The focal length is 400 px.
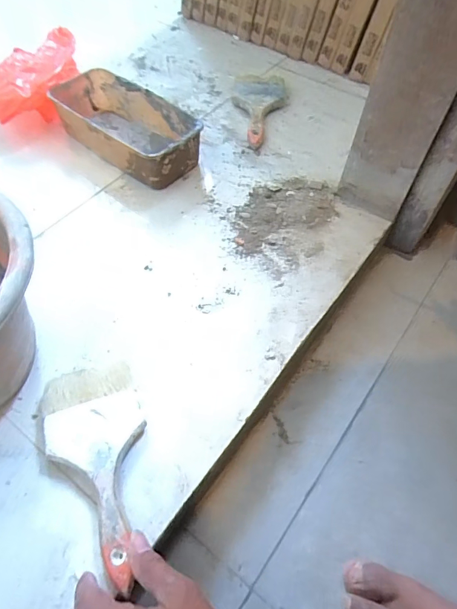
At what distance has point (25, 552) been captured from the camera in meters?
0.357

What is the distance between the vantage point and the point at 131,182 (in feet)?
2.054

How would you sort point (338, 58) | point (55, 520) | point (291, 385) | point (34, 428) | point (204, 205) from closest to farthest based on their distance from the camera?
1. point (55, 520)
2. point (34, 428)
3. point (291, 385)
4. point (204, 205)
5. point (338, 58)

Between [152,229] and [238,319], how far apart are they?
18.8 cm

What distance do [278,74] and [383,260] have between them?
17.92 inches

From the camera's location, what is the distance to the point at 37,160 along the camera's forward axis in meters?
0.692

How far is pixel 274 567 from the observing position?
401 millimetres

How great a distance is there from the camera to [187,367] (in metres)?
0.457

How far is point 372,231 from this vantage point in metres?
0.580

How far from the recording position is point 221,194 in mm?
616

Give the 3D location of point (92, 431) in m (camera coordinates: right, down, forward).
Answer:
(-0.134, 0.125, 0.396)

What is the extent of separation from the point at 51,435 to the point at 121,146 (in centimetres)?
41.3

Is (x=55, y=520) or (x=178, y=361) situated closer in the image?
(x=55, y=520)

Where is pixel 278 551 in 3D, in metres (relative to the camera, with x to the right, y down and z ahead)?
(0.051, 0.251, 0.409)

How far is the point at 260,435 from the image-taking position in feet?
1.553

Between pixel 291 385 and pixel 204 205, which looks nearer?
pixel 291 385

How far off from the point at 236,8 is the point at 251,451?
2.937 feet

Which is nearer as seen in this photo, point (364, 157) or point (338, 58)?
point (364, 157)

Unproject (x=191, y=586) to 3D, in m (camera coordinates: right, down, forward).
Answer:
(-0.027, 0.205, 0.292)

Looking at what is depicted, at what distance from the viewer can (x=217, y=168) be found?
0.654 m

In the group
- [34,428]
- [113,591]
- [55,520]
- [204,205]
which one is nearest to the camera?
[113,591]

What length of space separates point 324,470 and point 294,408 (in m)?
0.077

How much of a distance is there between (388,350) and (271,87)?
1.734ft
